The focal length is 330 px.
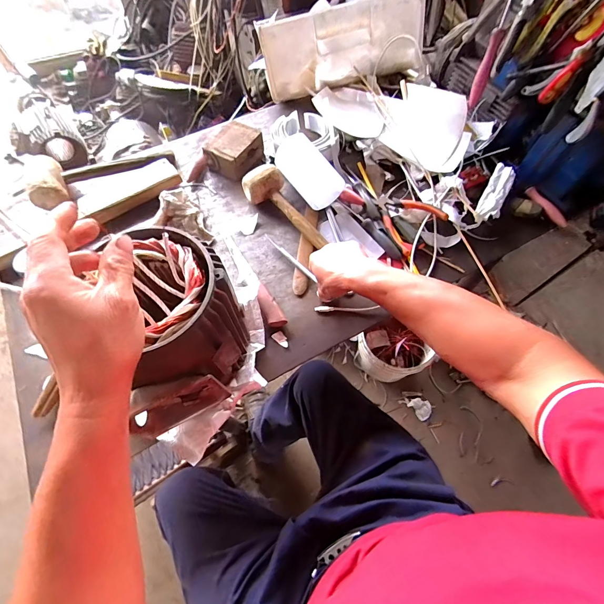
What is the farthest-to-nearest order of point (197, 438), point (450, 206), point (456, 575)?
point (450, 206) → point (197, 438) → point (456, 575)

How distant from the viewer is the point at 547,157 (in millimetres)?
633

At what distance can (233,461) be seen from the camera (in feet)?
3.38

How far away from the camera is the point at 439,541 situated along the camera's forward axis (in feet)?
1.14

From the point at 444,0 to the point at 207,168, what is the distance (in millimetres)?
1345

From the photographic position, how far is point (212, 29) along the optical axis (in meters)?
1.33

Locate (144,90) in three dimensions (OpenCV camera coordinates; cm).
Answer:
(-68.4, -91.7, 143.9)

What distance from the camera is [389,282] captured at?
429 mm

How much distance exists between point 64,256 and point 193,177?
0.55m

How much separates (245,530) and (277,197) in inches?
23.78

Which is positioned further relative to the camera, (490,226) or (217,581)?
(490,226)

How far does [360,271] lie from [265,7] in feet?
3.65

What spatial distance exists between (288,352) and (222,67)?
4.598 feet

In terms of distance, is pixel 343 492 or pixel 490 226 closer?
pixel 343 492

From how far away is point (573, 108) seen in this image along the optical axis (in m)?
0.54

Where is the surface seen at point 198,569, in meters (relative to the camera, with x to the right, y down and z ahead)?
(-0.163, 0.420, 0.521)

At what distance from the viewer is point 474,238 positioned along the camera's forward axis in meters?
0.64

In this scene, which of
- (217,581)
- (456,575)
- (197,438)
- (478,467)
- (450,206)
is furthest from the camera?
(478,467)

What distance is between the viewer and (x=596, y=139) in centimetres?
53.8

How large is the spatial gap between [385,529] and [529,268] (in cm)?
121.5

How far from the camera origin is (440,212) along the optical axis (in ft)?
2.00

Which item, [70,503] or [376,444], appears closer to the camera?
[70,503]

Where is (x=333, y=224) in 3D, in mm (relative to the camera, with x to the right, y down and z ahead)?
(63, -155, 669)
